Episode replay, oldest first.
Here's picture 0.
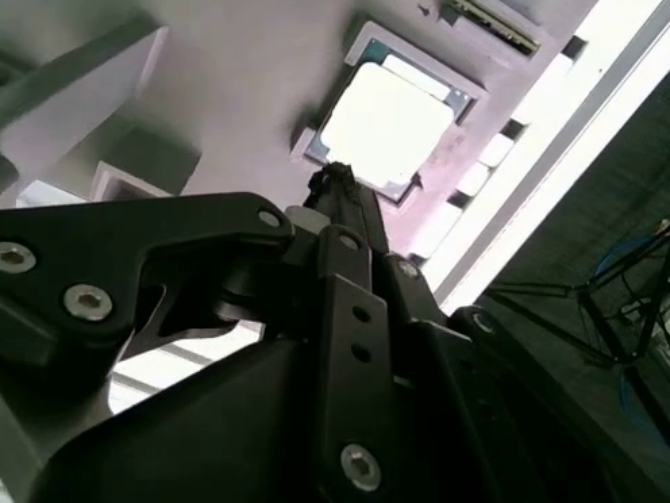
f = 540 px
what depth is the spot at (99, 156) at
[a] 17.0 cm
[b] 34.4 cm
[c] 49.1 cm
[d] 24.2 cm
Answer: d
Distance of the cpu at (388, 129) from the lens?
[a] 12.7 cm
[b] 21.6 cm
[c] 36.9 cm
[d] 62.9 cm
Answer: b
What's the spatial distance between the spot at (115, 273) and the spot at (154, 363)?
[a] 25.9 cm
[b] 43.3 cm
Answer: a
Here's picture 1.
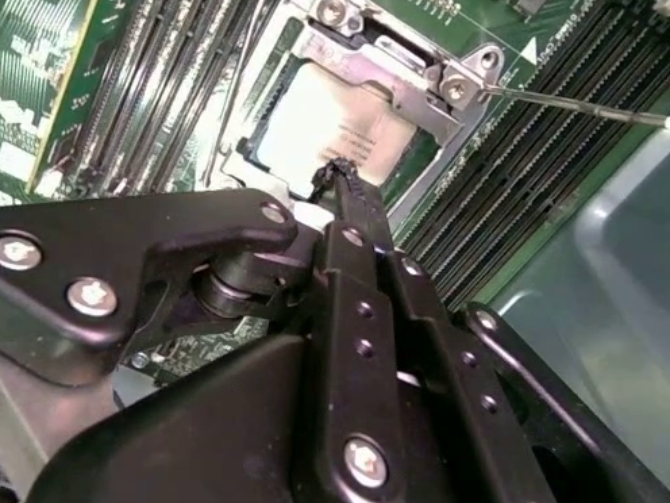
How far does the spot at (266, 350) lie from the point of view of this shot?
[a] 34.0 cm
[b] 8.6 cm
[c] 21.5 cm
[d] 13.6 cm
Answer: b
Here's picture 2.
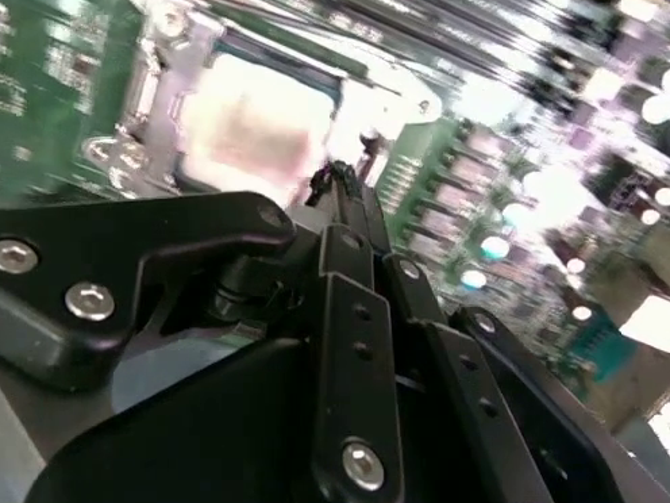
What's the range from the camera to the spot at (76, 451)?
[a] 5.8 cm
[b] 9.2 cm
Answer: a
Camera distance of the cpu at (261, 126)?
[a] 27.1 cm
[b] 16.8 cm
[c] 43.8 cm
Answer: b
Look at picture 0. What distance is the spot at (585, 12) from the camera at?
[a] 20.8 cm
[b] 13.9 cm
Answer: a
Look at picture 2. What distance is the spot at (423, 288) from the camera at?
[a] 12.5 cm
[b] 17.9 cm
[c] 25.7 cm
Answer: a
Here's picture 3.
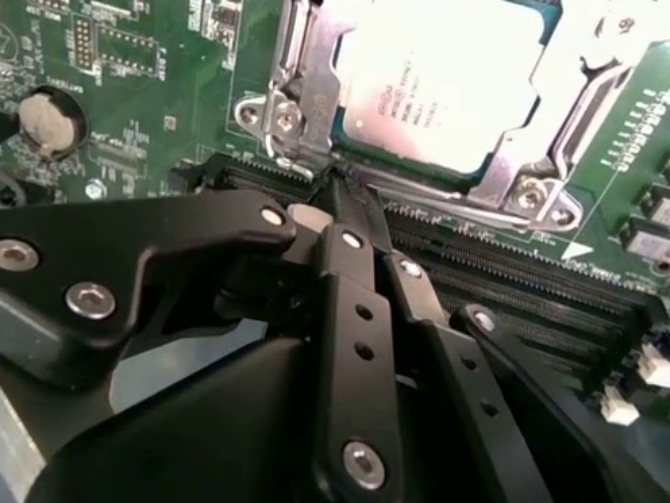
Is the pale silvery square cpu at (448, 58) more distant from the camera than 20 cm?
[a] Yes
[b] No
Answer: b
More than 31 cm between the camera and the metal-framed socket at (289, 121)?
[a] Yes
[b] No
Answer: b
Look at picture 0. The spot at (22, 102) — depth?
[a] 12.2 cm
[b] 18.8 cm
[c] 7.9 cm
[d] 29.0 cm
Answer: a
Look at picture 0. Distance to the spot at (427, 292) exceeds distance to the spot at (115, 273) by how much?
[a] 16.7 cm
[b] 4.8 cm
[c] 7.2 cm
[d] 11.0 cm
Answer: b
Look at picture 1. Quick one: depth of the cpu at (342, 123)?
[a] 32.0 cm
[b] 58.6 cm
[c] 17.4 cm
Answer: c
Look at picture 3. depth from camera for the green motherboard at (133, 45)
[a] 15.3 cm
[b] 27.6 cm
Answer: a
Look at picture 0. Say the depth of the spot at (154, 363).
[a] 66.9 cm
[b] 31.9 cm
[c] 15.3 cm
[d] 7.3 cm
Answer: b
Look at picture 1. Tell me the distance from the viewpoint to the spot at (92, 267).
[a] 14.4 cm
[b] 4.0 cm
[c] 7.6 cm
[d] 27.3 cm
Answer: c
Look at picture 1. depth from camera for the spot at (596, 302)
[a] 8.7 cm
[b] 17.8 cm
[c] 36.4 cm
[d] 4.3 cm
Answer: b
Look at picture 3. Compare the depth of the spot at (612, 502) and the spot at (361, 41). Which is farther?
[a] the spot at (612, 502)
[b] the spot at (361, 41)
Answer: b
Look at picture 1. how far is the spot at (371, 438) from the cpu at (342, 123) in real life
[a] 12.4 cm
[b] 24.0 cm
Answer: a
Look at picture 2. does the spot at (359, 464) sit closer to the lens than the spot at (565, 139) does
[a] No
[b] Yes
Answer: b
